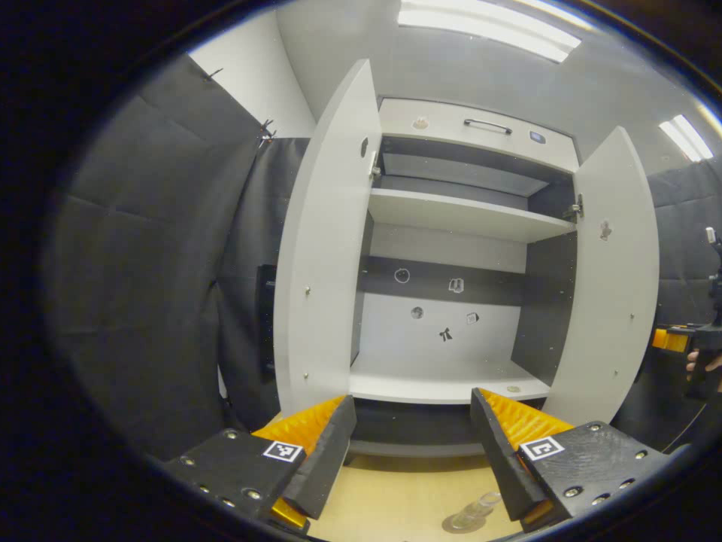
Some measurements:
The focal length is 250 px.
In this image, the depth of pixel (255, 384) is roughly 88 centimeters.
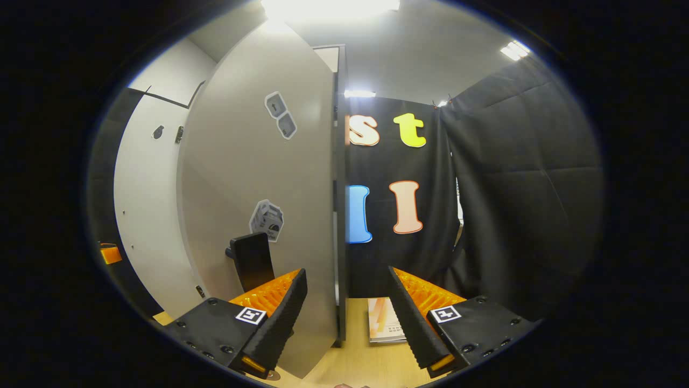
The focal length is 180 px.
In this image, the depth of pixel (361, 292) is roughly 79 centimeters.
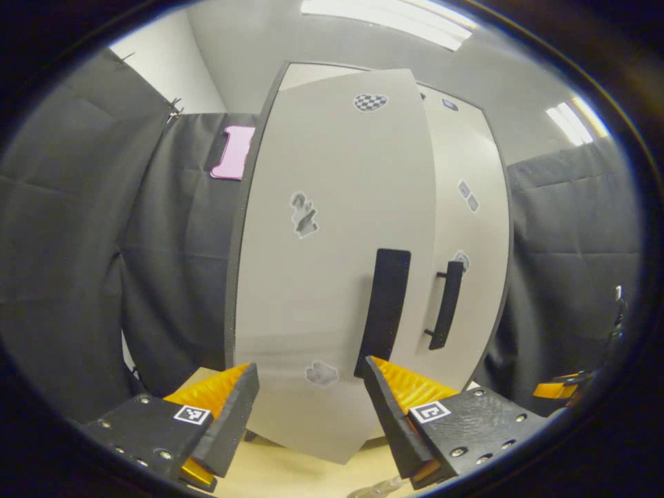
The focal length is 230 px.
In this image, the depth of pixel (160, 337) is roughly 63 centimeters.
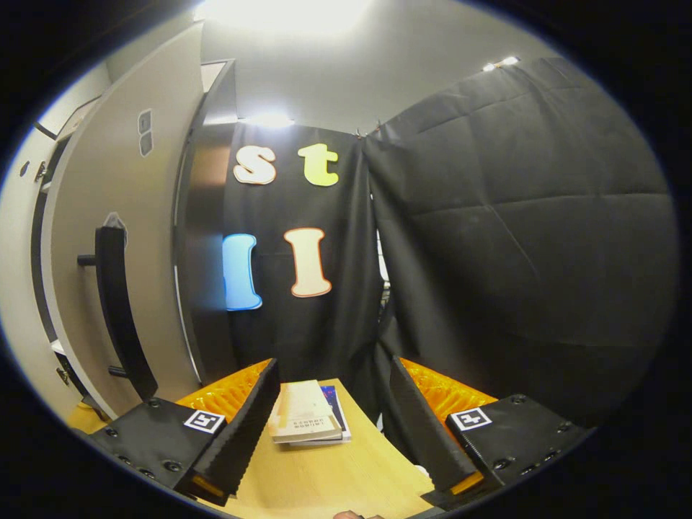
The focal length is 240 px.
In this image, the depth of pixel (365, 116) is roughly 110 centimeters.
